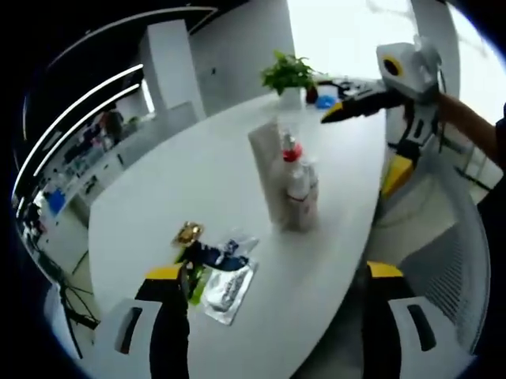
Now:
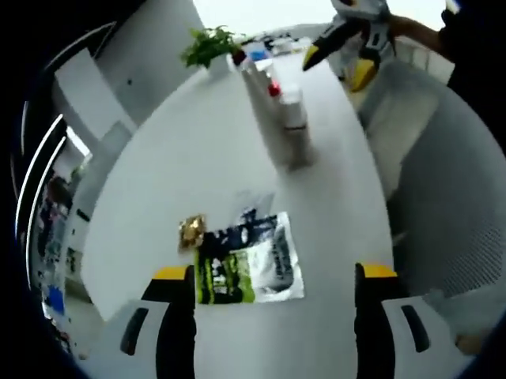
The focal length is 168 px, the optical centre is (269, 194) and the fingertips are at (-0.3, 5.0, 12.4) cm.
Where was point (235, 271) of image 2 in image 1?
[197, 278]
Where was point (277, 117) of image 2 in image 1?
[282, 182]
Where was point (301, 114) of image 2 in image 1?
[304, 188]
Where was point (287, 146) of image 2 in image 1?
[285, 210]
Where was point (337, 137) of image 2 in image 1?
[343, 210]
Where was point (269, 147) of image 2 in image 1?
[269, 203]
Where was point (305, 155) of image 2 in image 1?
[300, 223]
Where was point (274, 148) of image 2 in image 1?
[273, 207]
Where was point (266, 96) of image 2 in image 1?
[275, 162]
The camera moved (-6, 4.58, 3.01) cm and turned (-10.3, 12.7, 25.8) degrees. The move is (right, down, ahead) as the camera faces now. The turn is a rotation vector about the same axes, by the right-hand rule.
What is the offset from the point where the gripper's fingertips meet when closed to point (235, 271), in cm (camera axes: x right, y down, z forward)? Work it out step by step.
Match in image 1: (197, 278)
Lens distortion: significant, but it mostly cancels in the depth
With the camera's turn undone = (197, 278) rotated by (10.3, -12.7, -25.8) degrees = (198, 280)
Disparity in x = 198 - 235 = -37 px
Pixels from centre = 198 - 269 = -71 px
Depth = (focal length * move right - pixels from centre * move ahead) / disparity = (168 * (-6) - (-71) * 3.01) / (-37) = (-1008 - (-213.71)) / (-37) = -794.29 / (-37) = 21.5 cm
Right of the camera ≈ -4.8 cm
Down from the camera ≈ 10.9 cm
From the fingertips = (right, down, depth) - fingertips = (-4.8, 10.9, 21.5) - (-0.3, 5.0, 12.4) = (-4.5, 5.9, 9.1) cm
Between the fingers? no
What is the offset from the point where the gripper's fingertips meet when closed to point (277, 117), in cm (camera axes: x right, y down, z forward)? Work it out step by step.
Match in image 1: (282, 182)
Lens distortion: small
With the camera's turn undone = (282, 182) rotated by (10.3, -12.7, -25.8) degrees = (232, 155)
Disparity in x = 232 - 277 = -45 px
Pixels from centre = 232 - 269 = -37 px
Depth = (focal length * move right - pixels from centre * move ahead) / disparity = (168 * (-6) - (-37) * 3.01) / (-45) = (-1008 - (-111.37)) / (-45) = -896.63 / (-45) = 19.9 cm
Right of the camera ≈ 1.1 cm
Down from the camera ≈ -9.9 cm
From the fingertips = (right, down, depth) - fingertips = (1.1, -9.9, 19.9) - (-0.3, 5.0, 12.4) = (1.4, -14.9, 7.5) cm
Between the fingers? no
